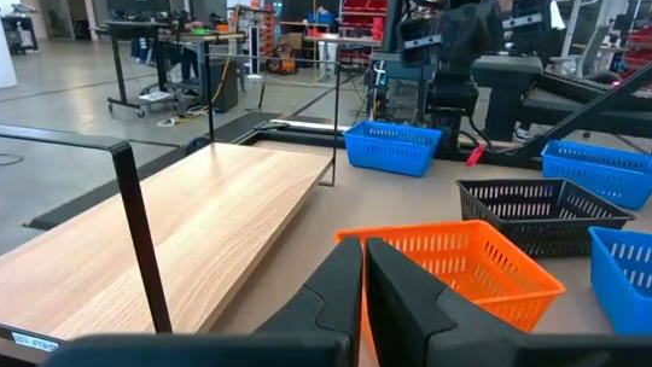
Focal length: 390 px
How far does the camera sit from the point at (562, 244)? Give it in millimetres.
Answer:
440 mm
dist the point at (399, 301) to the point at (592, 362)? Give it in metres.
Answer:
0.039 m
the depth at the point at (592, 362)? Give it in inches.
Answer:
1.4 in
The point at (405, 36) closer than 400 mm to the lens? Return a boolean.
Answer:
false
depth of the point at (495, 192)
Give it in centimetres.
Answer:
51.1 cm
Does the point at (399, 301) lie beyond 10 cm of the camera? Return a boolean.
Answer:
false
